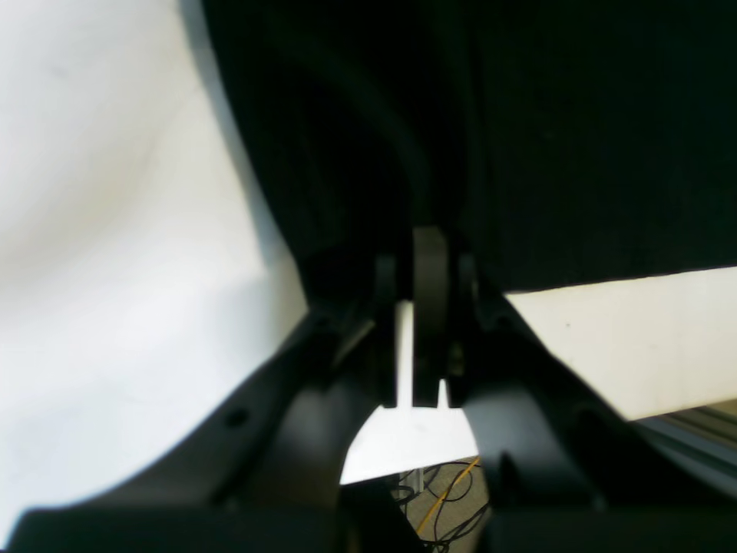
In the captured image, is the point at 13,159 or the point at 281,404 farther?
the point at 13,159

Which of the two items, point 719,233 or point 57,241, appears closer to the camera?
point 57,241

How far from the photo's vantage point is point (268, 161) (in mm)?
105

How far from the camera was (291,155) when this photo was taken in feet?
0.344

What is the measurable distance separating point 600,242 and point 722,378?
95mm

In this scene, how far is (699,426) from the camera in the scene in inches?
10.85

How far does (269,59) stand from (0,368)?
9.1 centimetres

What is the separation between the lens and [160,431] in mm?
109

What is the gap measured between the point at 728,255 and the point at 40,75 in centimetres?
23.6

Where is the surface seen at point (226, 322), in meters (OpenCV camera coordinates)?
(-0.035, 0.012, 0.111)

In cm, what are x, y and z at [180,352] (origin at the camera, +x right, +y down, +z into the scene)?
(-4.6, 1.9, 10.9)

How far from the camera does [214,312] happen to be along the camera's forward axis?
0.111 m

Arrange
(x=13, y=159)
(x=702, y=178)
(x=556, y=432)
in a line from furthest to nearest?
(x=702, y=178)
(x=13, y=159)
(x=556, y=432)

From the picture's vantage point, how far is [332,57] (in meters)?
0.102

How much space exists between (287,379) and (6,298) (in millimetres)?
72

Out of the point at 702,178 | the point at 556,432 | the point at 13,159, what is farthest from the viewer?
the point at 702,178

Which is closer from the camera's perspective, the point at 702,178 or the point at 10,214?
the point at 10,214

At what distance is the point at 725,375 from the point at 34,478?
9.45 inches

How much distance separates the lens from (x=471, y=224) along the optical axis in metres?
0.120

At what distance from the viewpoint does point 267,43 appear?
0.104 meters

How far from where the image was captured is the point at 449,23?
0.378 ft

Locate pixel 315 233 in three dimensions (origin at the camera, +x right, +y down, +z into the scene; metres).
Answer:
(-0.013, -0.011, 0.108)
